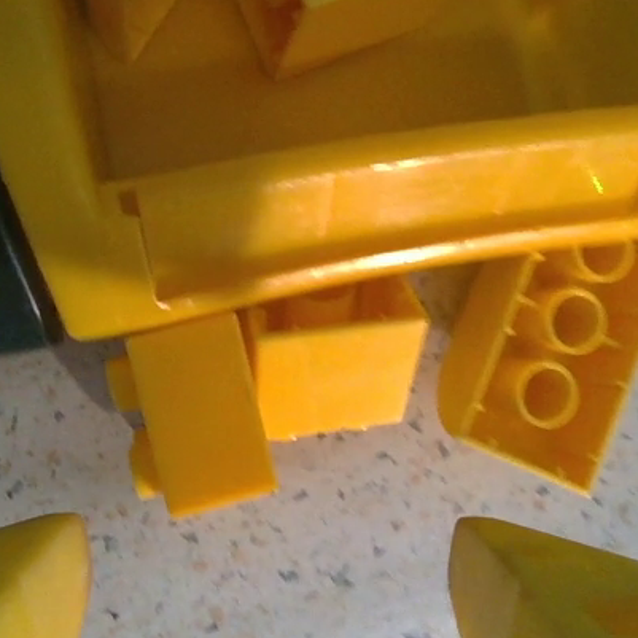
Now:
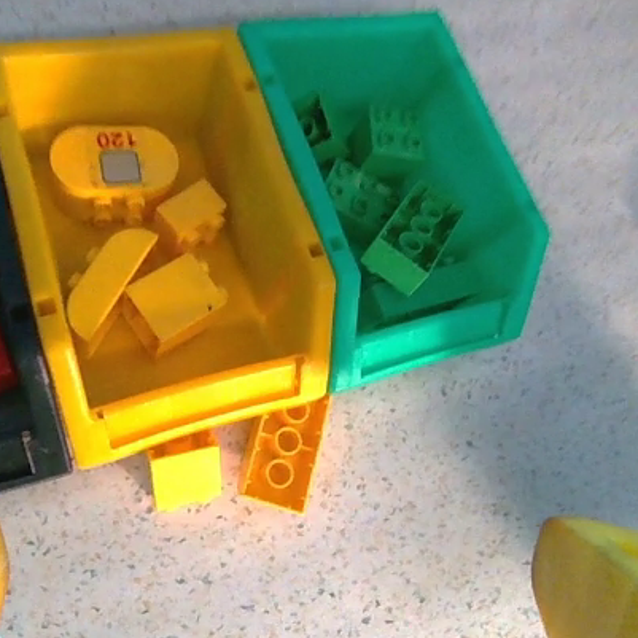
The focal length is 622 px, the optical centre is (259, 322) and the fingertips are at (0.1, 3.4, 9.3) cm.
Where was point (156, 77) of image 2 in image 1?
out of view
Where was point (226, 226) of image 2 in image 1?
out of view
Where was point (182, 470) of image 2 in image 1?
[331, 362]
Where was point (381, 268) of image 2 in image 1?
out of view
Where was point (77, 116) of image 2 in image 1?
out of view
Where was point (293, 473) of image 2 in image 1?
[577, 397]
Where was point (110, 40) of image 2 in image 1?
out of view
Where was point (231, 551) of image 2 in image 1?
[398, 527]
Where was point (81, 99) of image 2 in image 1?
out of view
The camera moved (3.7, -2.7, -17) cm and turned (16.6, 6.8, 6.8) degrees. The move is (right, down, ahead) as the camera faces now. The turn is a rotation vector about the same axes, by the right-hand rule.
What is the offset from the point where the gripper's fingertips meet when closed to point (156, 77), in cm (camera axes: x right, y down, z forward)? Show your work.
Match in image 1: out of view, so can't triangulate
Depth by eye ~ 30.0 cm
Right of the camera = (x - centre x) * depth / focal length = (156 - 259) * 30.0 / 622 = -5.0 cm
Down from the camera = (y - centre y) * depth / focal length = (77 - 322) * 30.0 / 622 = -11.8 cm
From the fingertips = (right, down, depth) - fingertips = (-5.0, -11.8, 30.0) - (0.1, 3.4, 9.3) = (-5.1, -15.2, 20.7) cm
Between the fingers? no
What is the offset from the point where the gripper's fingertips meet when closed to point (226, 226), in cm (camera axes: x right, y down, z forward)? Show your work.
Match in image 1: out of view, so can't triangulate
Depth by eye ~ 34.5 cm
Right of the camera = (x - centre x) * depth / focal length = (226 - 259) * 34.5 / 622 = -1.8 cm
Down from the camera = (y - centre y) * depth / focal length = (226 - 322) * 34.5 / 622 = -5.3 cm
From the fingertips = (right, down, depth) - fingertips = (-1.8, -5.3, 34.5) - (0.1, 3.4, 9.3) = (-1.9, -8.7, 25.2) cm
Between the fingers? no
